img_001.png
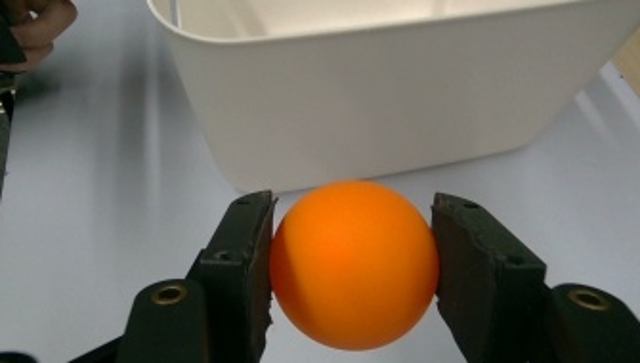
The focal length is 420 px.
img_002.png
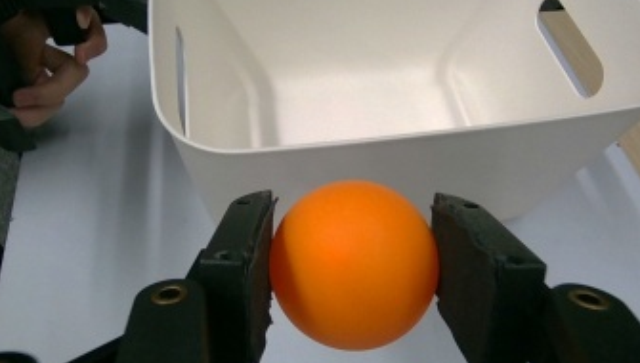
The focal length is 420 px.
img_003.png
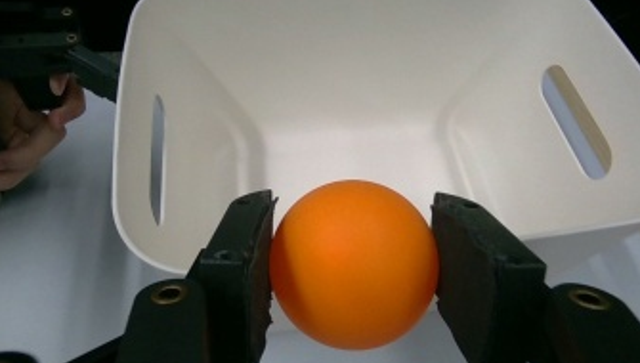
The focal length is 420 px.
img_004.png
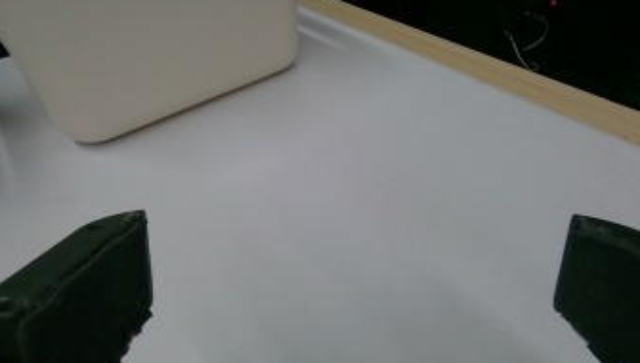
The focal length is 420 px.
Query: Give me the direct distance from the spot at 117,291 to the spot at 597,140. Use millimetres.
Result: 372mm
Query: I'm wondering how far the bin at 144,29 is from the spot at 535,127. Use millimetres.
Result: 325mm
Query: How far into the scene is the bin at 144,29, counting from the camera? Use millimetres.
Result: 316mm
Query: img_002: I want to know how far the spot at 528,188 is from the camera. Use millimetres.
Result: 262mm
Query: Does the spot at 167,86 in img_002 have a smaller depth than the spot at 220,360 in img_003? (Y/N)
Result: N
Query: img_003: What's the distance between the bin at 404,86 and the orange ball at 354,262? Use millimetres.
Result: 293mm
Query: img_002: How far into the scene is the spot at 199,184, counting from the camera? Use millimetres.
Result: 207mm
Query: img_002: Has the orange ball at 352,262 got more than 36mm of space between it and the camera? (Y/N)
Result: Y
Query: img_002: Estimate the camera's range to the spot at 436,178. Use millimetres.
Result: 224mm
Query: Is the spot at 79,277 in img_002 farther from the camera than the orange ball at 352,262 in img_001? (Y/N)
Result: Y
